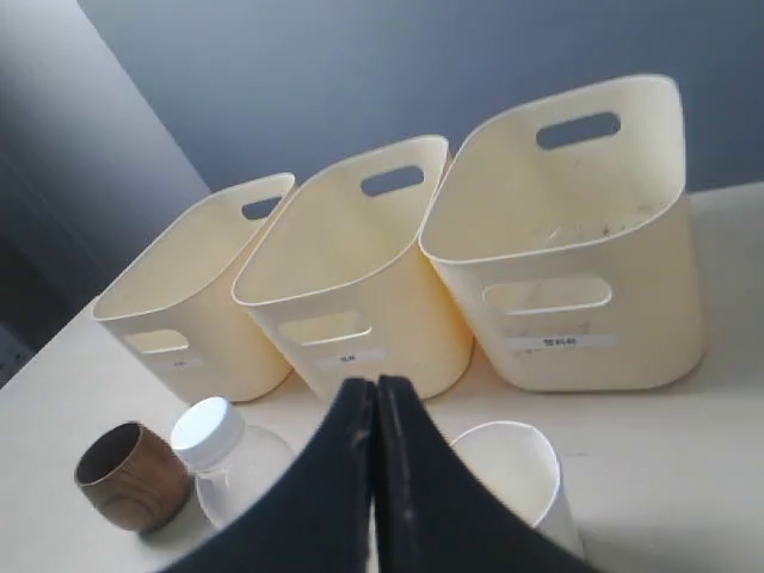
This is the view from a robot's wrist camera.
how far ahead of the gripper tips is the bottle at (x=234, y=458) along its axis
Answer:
0.18 metres.
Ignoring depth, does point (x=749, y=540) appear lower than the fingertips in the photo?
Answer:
Yes.
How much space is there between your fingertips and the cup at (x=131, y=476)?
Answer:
0.44 metres.
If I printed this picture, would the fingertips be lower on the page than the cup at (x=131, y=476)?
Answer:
No.
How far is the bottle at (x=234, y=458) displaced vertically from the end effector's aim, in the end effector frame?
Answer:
Down 0.16 metres.
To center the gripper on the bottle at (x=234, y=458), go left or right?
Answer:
Left.
